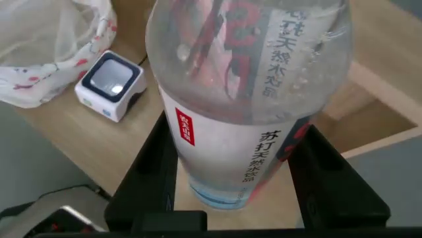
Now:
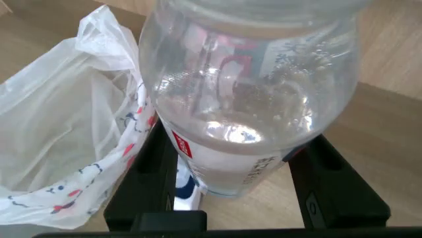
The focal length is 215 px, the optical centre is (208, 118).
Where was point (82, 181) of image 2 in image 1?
[42, 72]
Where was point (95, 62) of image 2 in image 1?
out of view
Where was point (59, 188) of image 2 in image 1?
[23, 70]
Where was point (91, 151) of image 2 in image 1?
[51, 60]
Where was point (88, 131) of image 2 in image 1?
[51, 45]
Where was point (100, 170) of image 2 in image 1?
[57, 68]
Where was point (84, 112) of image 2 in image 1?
[50, 29]
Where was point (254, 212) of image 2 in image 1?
hidden
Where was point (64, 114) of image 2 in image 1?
[32, 25]
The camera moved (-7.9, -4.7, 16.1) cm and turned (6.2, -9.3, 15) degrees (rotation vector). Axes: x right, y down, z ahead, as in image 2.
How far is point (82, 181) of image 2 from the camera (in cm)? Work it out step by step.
Same point in image 1: (42, 72)
Lens distortion: small
Corrected for the turn = (42, 72) rotated by (-6.2, 9.3, -15) degrees = (90, 134)
Shift in y = 134 - 181 = -47 px
Pixels from centre = 134 - 118 = 16 px
Depth = (focal length * move down - pixels from centre * move ahead) / shift = (215 * (-4.7) - 16 * 16.1) / (-47) = (-1010.5 - 257.6) / (-47) = -1268.1 / (-47) = 27.0 cm
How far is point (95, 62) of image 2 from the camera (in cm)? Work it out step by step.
Same point in image 1: out of view, so can't triangulate
Depth ~ 42.3 cm
